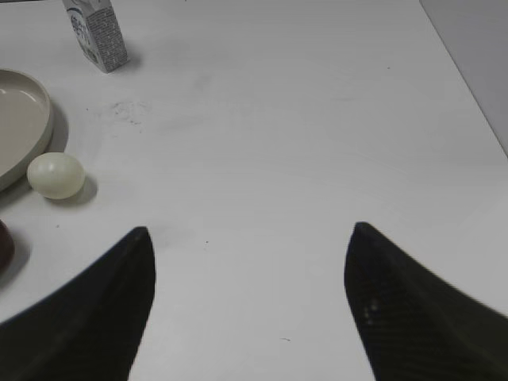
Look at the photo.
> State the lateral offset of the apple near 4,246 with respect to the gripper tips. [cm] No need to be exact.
Probably 22 centimetres left.
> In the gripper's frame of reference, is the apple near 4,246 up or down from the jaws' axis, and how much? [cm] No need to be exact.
The gripper should go 13 centimetres down.
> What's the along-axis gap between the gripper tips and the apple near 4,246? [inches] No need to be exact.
Close to 8 inches.
